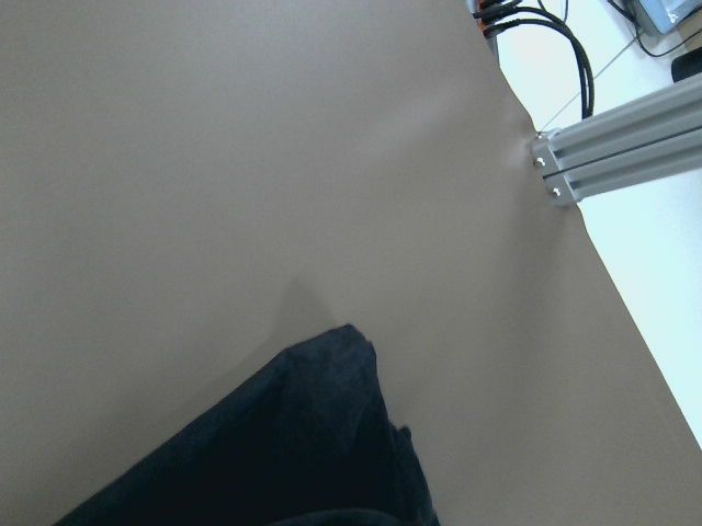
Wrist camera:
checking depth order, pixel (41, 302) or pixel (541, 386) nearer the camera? pixel (41, 302)
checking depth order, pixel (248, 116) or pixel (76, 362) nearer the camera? pixel (76, 362)
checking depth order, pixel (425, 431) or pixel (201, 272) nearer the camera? pixel (201, 272)
